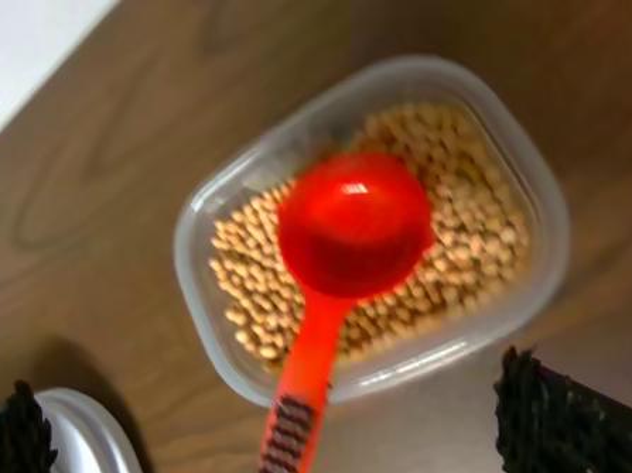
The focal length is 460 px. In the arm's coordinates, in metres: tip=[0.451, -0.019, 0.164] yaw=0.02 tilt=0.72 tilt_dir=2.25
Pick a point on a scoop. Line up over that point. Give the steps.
Scoop: pixel (355, 233)
Going straight down, the gripper lands at: (378, 363)
Offset right in the picture ≈ -0.008 m
Offset up in the picture ≈ 0.054 m
Picture right, in the arm's axes = (cos(yaw), sin(yaw)) = (cos(0.02), sin(0.02)) = (1.000, 0.020)
Picture up, in the arm's axes = (-sin(yaw), cos(yaw)) = (-0.020, 1.000)
Move = offset right × picture right + offset up × picture up = -0.008 × (1.000, 0.020) + 0.054 × (-0.020, 1.000) = (-0.009, 0.054) m
Target = tip + move = (0.451, -0.019) + (-0.009, 0.054) = (0.442, 0.035) m
Distance to move = √((-0.009)² + 0.054²) = 0.055 m
Lined up before the move (within 0.02 m)? 0.055 ≥ 0.02, so no
